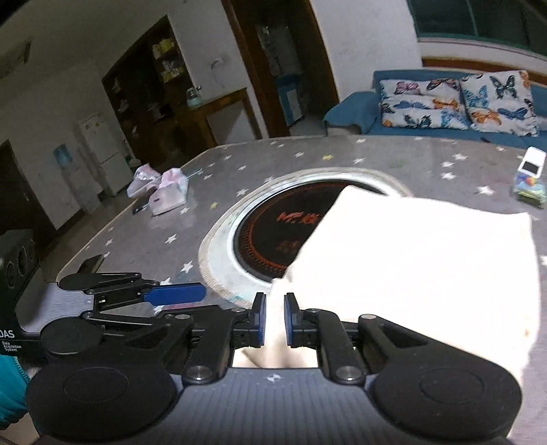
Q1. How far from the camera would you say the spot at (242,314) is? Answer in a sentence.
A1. Measured from the camera, the spot at (242,314) is 4 inches away.

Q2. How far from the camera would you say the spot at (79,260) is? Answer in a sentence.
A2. Measured from the camera, the spot at (79,260) is 19 inches away.

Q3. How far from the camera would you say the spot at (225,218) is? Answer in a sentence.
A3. Measured from the camera, the spot at (225,218) is 16 inches away.

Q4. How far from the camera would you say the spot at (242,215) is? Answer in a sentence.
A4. Measured from the camera, the spot at (242,215) is 16 inches away.

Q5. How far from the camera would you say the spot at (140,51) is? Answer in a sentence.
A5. Measured from the camera, the spot at (140,51) is 98 inches away.

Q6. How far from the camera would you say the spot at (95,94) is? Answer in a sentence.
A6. Measured from the camera, the spot at (95,94) is 116 inches away.

